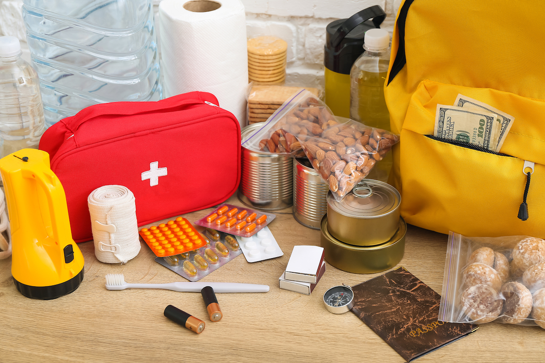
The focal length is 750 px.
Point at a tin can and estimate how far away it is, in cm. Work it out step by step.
Position in the image: (265, 178)
Endpoints: (248, 125), (275, 209)
Apparent size = sqrt((275 - 248)^2 + (209 - 125)^2) = 88 px
True size ≈ 11.9 cm
Depth = focal length * true size / apparent size = 750 * 11.9 / 88 = 101.4 cm
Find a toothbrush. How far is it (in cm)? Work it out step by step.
Position in the image: (185, 286)
Endpoints: (106, 282), (267, 290)
Apparent size = sqrt((267 - 106)^2 + (290 - 282)^2) = 161 px
True size ≈ 18.6 cm
Depth = focal length * true size / apparent size = 750 * 18.6 / 161 = 86.6 cm
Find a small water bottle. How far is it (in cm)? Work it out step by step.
Position in the image: (373, 90)
Endpoints: (370, 29), (376, 179)
Apparent size = sqrt((376 - 370)^2 + (179 - 29)^2) = 150 px
True size ≈ 20.3 cm
Depth = focal length * true size / apparent size = 750 * 20.3 / 150 = 101.5 cm
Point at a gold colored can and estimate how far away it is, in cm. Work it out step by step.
Position in the image: (363, 252)
Endpoints: (324, 251), (403, 251)
Apparent size = 403 - 324 = 79 px
True size ≈ 9.5 cm
Depth = focal length * true size / apparent size = 750 * 9.5 / 79 = 90.2 cm
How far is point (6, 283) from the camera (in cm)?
87.9
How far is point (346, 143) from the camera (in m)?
0.937
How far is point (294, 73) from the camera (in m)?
1.184
